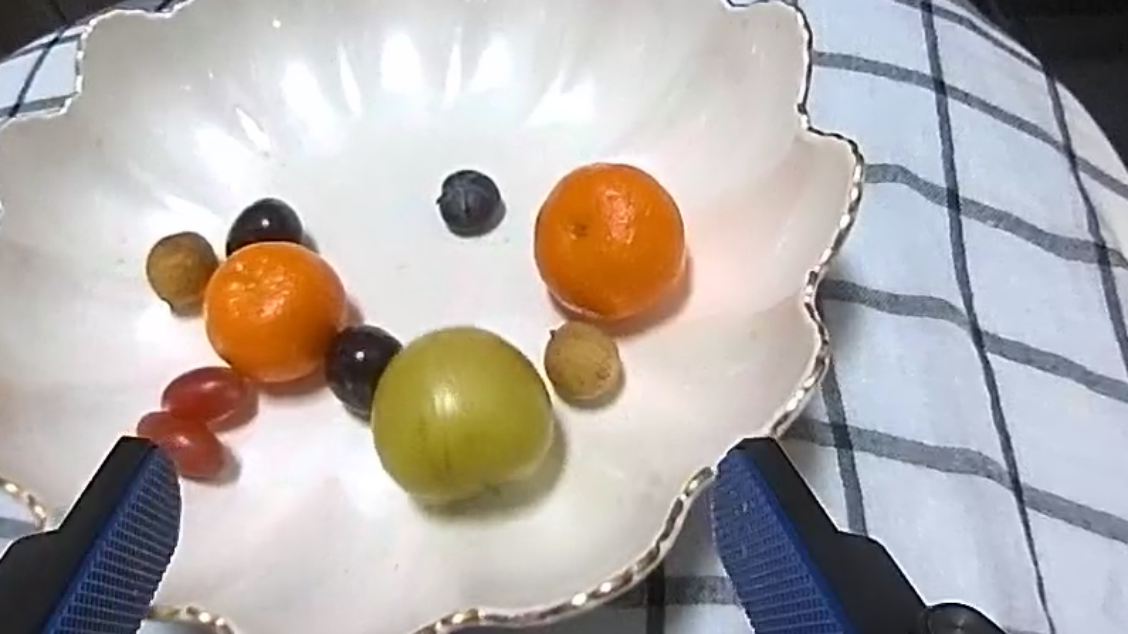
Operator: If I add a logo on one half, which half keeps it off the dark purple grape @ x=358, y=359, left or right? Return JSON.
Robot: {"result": "right"}
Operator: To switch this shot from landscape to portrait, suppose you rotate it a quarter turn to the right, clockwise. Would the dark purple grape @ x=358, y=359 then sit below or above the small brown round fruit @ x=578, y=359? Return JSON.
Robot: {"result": "above"}
